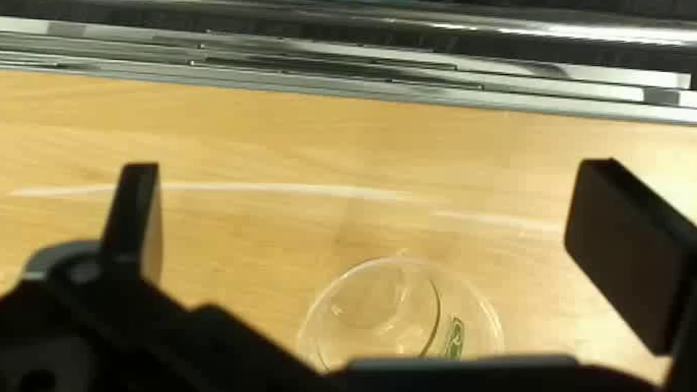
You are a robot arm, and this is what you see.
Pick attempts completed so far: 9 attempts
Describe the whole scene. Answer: A dark gripper with two spread fingers reaches over a light wood-coloured surface. A clear cup with a small green mark sits near the bottom, between the fingers. Shiny metallic strips run across the top of the view, and a thin pale line curves across the surface.
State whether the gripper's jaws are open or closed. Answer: open
How far does the point at column 387, row 311 lie from the point of view of this shot? Answer: about 18.1 in
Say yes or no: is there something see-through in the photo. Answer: yes
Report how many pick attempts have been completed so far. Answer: 9 attempts have been completed so far.
